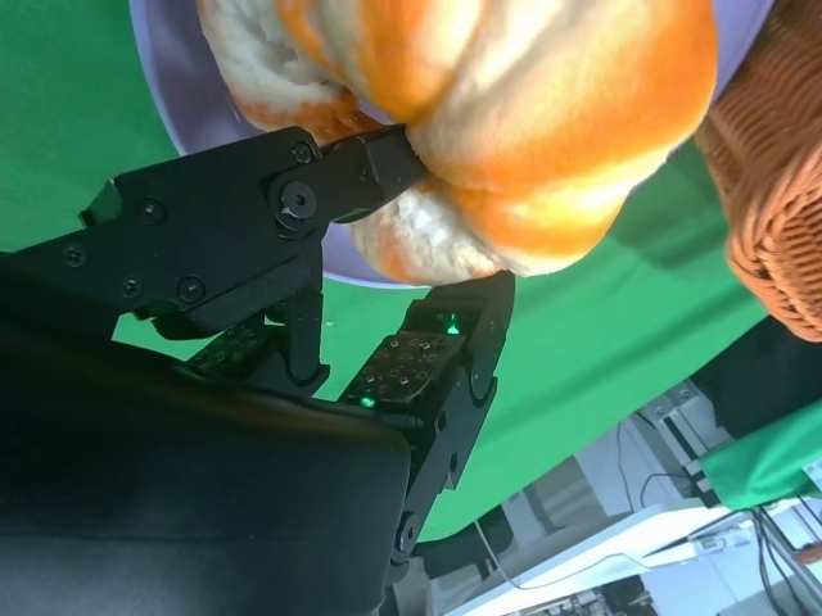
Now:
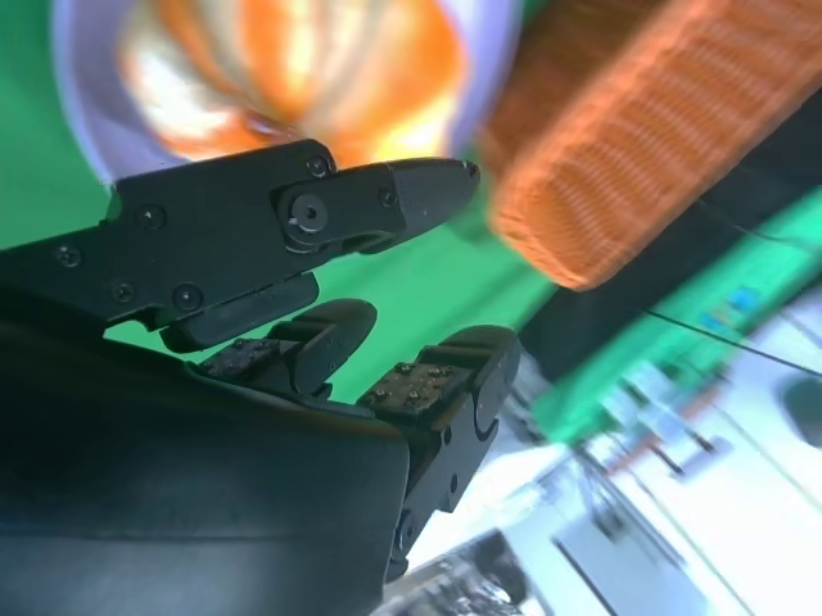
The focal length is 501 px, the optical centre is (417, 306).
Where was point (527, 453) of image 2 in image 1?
[687, 511]
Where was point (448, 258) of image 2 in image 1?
[629, 287]
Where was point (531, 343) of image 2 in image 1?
[709, 383]
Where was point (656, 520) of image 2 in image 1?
out of view
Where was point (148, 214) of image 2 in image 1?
on the gripper
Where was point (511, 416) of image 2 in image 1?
[676, 467]
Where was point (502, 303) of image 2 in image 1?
[690, 343]
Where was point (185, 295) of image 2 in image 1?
on the gripper
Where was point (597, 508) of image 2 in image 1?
[777, 591]
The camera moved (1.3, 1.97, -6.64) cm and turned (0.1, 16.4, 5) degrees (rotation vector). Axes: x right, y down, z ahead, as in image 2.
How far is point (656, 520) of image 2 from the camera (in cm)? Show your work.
Match in image 1: out of view, so can't triangulate
Depth: about 154.7 cm
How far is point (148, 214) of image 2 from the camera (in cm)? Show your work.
Match in image 1: it moves with the camera, so can't triangulate
Depth: about 6.8 cm
